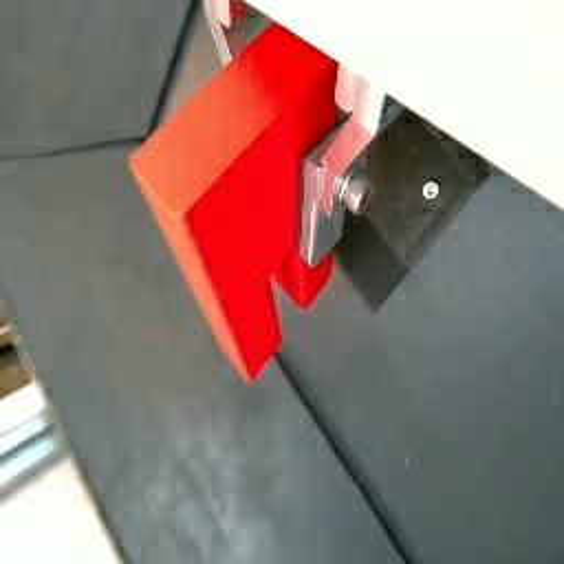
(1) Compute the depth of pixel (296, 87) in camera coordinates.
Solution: ~9.4 cm.
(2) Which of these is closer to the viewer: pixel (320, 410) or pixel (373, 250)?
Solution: Pixel (373, 250).
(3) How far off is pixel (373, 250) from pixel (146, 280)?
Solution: ~24.5 cm.
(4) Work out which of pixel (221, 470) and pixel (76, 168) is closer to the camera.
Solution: Pixel (221, 470).
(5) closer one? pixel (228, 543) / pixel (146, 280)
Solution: Pixel (228, 543).
